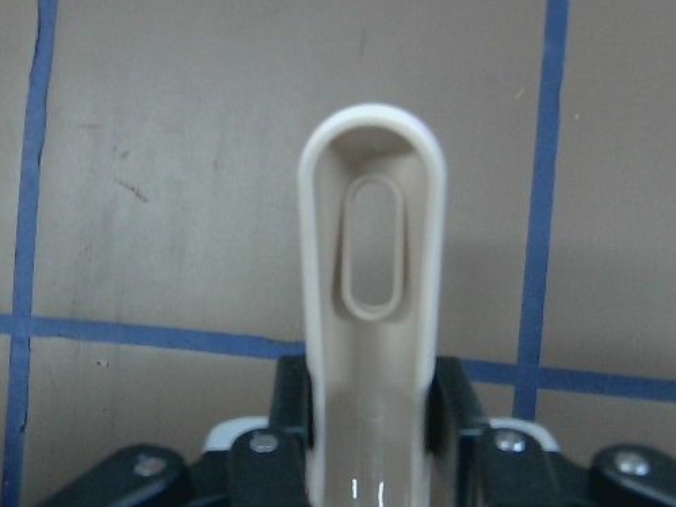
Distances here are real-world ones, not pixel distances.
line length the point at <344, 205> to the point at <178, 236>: 16.6 cm
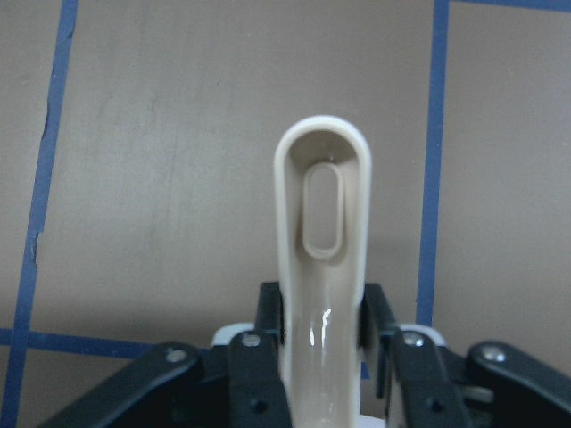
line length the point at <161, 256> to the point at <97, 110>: 10.6 cm
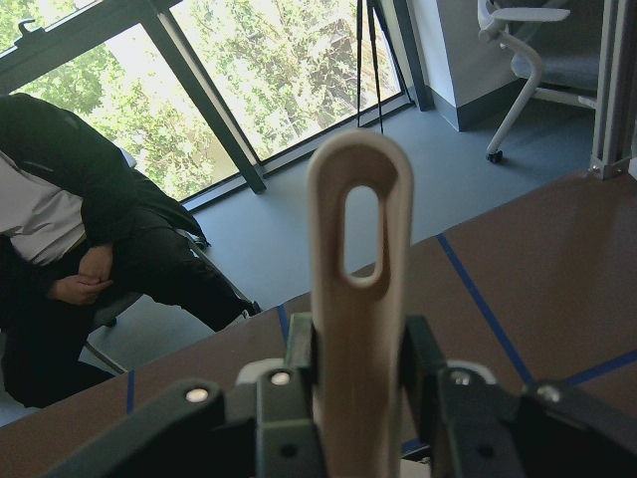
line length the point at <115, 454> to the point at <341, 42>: 214.8 cm
